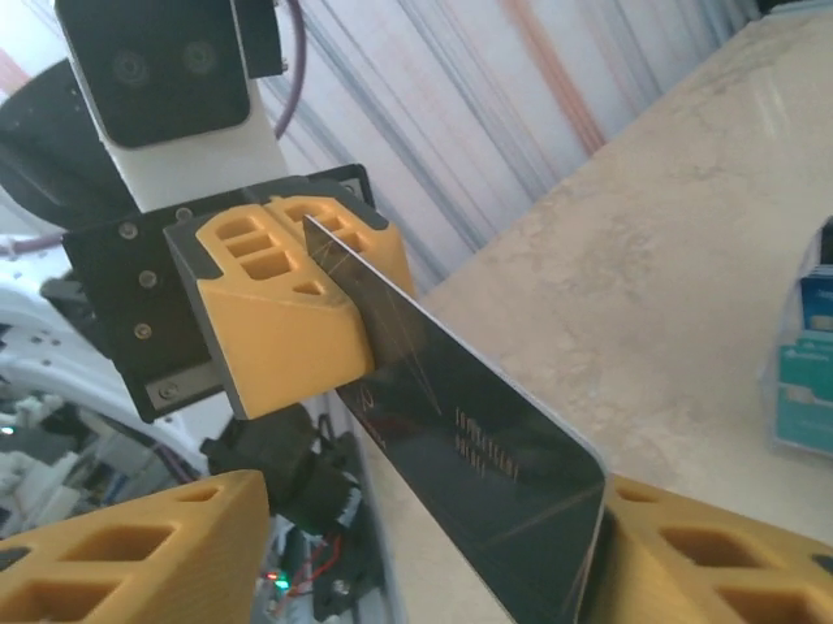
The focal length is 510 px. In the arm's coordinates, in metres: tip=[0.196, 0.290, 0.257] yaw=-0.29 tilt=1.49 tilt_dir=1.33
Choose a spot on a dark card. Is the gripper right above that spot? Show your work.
Dark card: at (480, 456)
Spot straight below the gripper: (419, 495)
Offset right in the image: about 0.018 m
Offset up in the image: about -0.007 m (as if seen from straight overhead; perspective puts the point's pixel above the landing spot)
Image right, in the arm's axes = (cos(yaw), sin(yaw)) = (cos(-0.29), sin(-0.29)) = (0.958, -0.286)
Image up, in the arm's axes = (-sin(yaw), cos(yaw)) = (0.286, 0.958)
Move = offset right * image right + offset up * image up = 0.018 * (0.958, -0.286) + (-0.007) * (0.286, 0.958) = (0.015, -0.012) m
New position = tip + move = (0.196, 0.290) + (0.015, -0.012) = (0.211, 0.278) m
Length of the move = sqrt(0.015^2 + (-0.012)^2) = 0.019 m
Lined up (within 0.02 m)? 0.019 < 0.02, so yes
